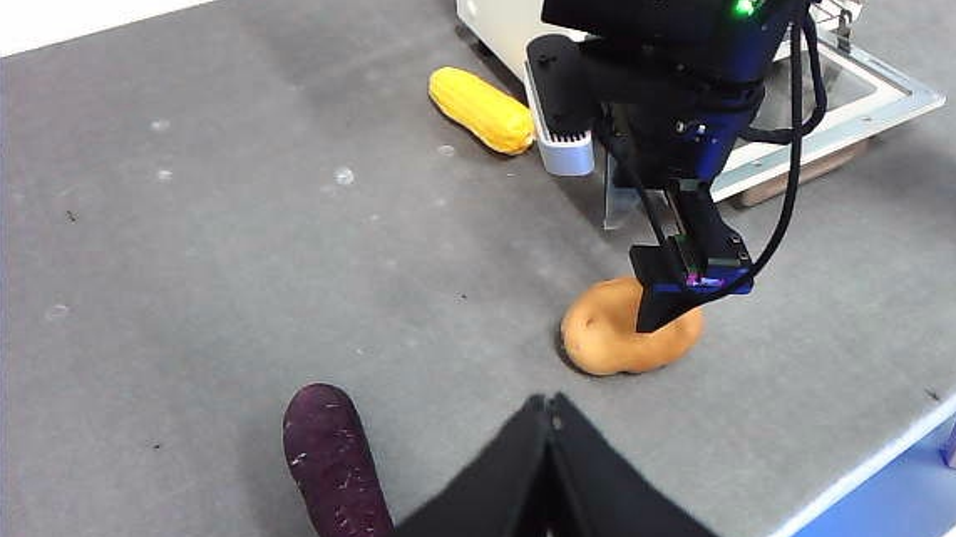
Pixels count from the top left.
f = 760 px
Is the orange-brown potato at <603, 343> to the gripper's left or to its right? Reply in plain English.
The answer is right.
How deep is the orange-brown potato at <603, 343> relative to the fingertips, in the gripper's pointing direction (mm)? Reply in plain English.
334 millimetres or so.
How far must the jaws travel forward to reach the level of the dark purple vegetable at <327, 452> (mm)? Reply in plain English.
257 millimetres ahead.
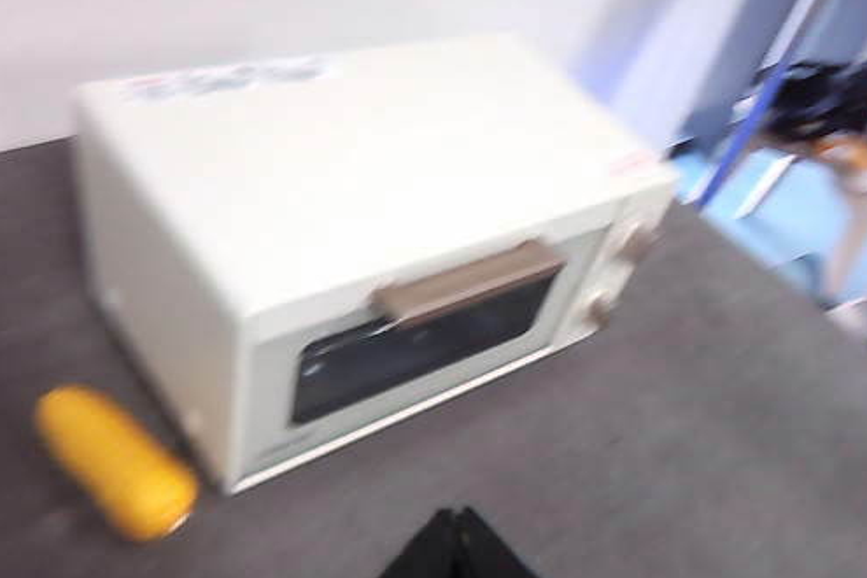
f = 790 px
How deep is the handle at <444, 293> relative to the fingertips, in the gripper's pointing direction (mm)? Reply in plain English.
337 millimetres or so.
